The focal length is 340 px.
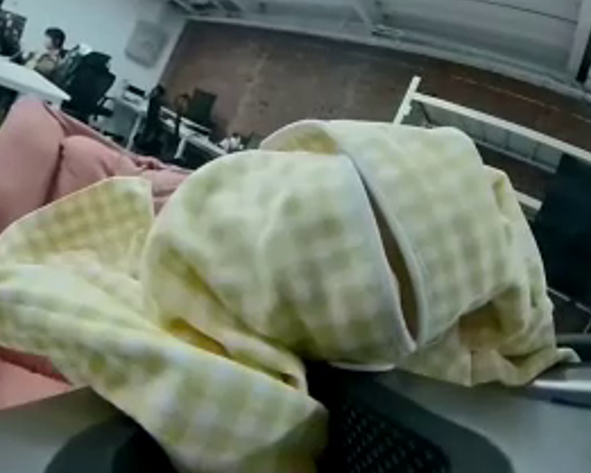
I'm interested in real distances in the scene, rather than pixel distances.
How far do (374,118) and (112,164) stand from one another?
299.0 cm

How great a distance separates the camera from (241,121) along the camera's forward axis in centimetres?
411.7

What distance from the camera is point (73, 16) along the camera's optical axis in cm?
362.8

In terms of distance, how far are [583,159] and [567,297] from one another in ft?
2.700

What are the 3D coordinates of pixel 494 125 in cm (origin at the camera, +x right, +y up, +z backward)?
(144.5, 76.2, -219.8)

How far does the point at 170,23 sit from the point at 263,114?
2.506m

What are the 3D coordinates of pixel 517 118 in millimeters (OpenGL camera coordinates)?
(1929, 962, -2566)

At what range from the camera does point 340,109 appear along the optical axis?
3412 mm

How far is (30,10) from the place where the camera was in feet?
10.524

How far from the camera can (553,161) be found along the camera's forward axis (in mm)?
2242

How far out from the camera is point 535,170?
2503 mm

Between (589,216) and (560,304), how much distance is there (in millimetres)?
539

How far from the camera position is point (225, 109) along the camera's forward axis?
14.115 ft

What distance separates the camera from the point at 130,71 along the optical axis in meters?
4.500

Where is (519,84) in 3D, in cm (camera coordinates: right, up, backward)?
(201.8, 128.7, -256.7)

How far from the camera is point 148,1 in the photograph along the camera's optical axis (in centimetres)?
415.9

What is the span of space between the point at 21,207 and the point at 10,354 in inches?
10.53

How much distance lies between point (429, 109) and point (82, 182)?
8.770ft
